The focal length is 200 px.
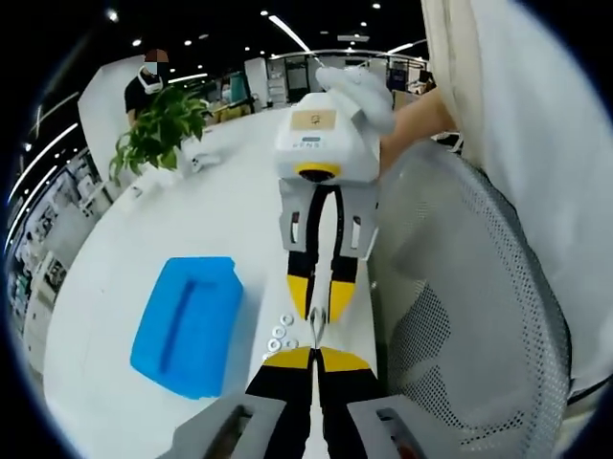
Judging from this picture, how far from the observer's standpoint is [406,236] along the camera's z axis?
0.260 metres

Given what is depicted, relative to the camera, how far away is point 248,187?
1.443ft

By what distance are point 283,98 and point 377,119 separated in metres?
6.216

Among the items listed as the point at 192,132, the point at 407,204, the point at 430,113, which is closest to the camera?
the point at 430,113

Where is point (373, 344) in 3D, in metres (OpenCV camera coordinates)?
(0.061, 0.105, 0.197)

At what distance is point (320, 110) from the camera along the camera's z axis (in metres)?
0.093

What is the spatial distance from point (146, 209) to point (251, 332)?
1.894 ft

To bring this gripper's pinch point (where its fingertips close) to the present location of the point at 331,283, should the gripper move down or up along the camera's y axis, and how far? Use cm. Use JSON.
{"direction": "up", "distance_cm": 2.9}

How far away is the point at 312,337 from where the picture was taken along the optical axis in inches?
8.18

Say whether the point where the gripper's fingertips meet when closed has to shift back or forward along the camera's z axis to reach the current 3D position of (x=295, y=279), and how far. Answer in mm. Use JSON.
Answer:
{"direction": "forward", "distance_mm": 63}

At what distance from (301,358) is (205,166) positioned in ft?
2.375

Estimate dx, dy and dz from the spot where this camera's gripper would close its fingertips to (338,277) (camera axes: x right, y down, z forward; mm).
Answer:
(14, -34, 53)

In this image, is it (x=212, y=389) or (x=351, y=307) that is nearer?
(x=212, y=389)

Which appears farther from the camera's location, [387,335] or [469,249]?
[387,335]

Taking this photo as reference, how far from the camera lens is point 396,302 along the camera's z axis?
245 millimetres

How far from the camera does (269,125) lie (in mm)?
874

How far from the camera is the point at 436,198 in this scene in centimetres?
21.7

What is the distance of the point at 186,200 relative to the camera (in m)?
0.450

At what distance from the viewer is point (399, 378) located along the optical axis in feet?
0.592

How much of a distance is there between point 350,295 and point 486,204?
163 millimetres

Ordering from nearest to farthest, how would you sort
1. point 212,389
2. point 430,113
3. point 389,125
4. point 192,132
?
1. point 389,125
2. point 212,389
3. point 430,113
4. point 192,132

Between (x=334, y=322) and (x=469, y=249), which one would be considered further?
(x=334, y=322)

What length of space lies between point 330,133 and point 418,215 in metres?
0.200

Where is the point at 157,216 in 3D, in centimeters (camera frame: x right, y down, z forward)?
(-43.8, -8.9, 42.2)

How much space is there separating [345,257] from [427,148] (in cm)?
20.7

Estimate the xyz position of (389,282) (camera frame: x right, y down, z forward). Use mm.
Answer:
(100, 47, 265)

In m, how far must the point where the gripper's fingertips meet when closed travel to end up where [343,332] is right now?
0.104
